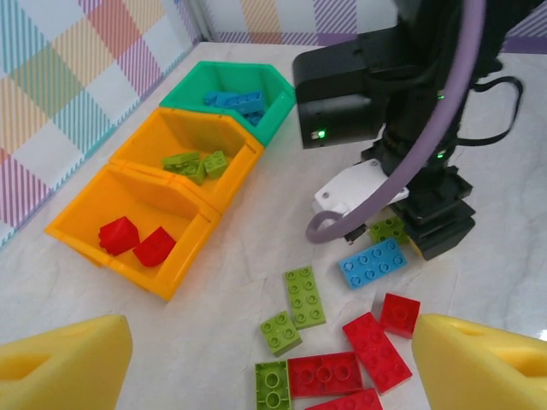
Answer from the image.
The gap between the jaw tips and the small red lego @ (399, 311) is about twenty-six centimetres.
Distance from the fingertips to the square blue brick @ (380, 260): twenty-eight centimetres.
